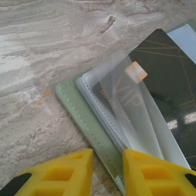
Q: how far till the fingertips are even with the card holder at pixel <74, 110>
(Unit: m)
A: Around 0.018 meters
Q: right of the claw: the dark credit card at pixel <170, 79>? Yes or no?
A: Yes
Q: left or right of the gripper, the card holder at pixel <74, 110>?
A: Left
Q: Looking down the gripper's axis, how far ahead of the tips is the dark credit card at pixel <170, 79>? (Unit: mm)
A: Around 24 millimeters
